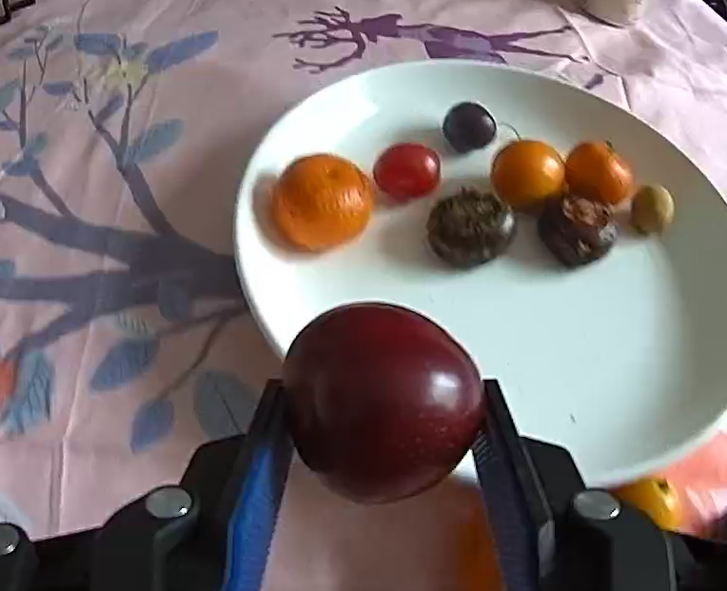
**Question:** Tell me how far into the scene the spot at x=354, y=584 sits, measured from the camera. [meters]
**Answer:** 0.191 meters

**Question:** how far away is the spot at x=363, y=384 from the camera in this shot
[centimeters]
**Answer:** 10.1 centimeters

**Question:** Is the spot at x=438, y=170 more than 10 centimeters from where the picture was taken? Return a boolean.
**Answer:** True

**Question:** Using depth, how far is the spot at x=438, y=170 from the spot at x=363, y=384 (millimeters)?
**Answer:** 201 millimeters

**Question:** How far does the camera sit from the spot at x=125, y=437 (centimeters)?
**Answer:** 21.6 centimeters

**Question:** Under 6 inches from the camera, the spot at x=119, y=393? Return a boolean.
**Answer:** False

